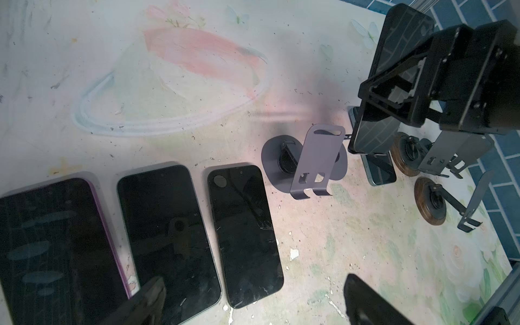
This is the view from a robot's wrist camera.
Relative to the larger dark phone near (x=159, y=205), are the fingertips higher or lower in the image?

The fingertips are lower in the image.

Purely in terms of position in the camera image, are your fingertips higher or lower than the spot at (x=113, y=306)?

In the camera image, the fingertips appear higher than the spot at (x=113, y=306).

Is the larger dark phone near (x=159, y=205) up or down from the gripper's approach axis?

You'd move down.

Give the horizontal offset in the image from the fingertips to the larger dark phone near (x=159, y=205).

Should be 9.7 centimetres left.

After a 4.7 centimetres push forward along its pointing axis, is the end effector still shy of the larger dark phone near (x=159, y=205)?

Yep

